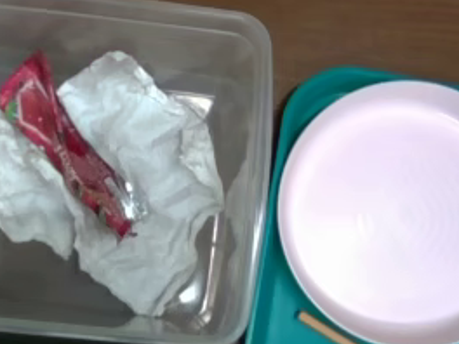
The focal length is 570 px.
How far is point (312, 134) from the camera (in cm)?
39.9
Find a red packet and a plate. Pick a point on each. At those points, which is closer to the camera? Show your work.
Red packet: at (28, 101), depth ≈ 36.3 cm
Plate: at (411, 195), depth ≈ 40.9 cm
Depths: 36.3 < 40.9
Closer: red packet
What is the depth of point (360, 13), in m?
0.423
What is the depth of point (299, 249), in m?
0.400
